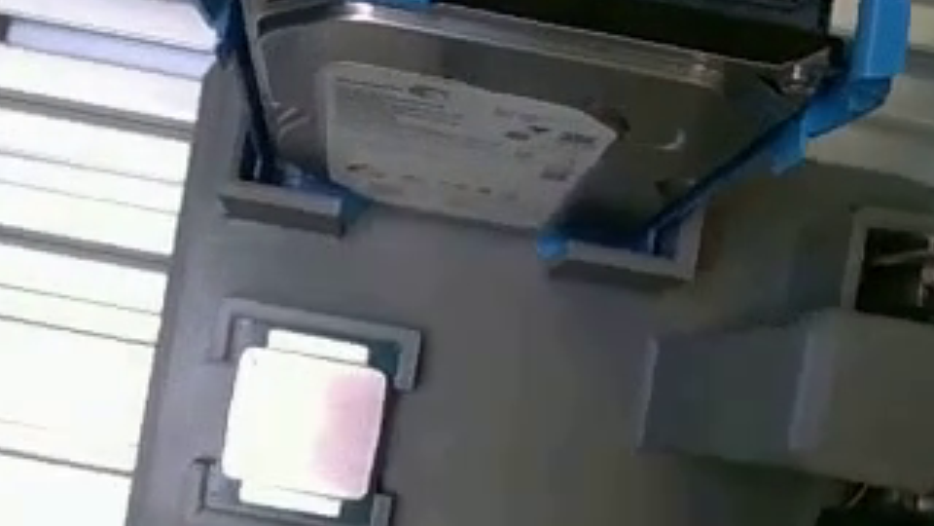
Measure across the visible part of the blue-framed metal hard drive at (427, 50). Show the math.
True size: about 11.3 cm
Opposite edges: (198, 3), (818, 132)
Apparent size = sqrt((818 - 198)^2 + (132 - 3)^2) = 633 px
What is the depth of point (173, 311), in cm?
33.6
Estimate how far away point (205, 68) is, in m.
0.34
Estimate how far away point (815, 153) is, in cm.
34.0
